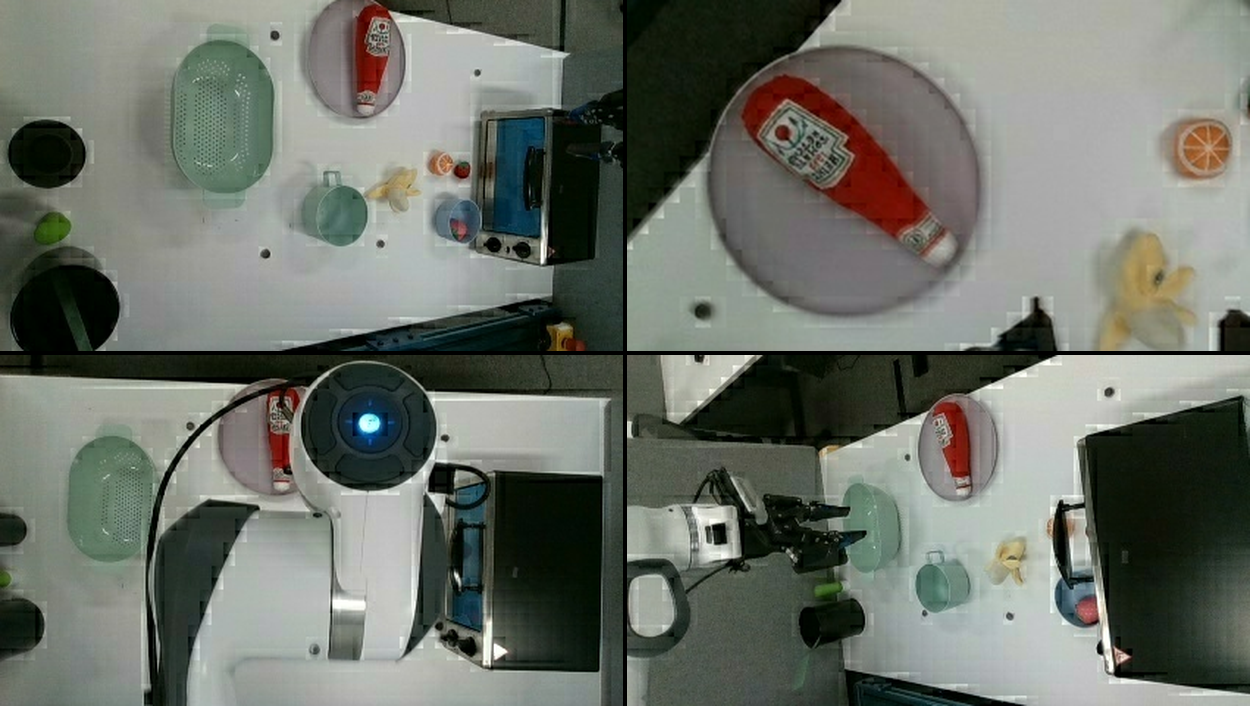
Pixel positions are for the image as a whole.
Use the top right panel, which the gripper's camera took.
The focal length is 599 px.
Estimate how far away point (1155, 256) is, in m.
0.544
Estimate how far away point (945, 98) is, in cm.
54.8
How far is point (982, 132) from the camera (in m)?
0.552
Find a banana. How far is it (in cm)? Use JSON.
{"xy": [1142, 295], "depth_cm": 54.5}
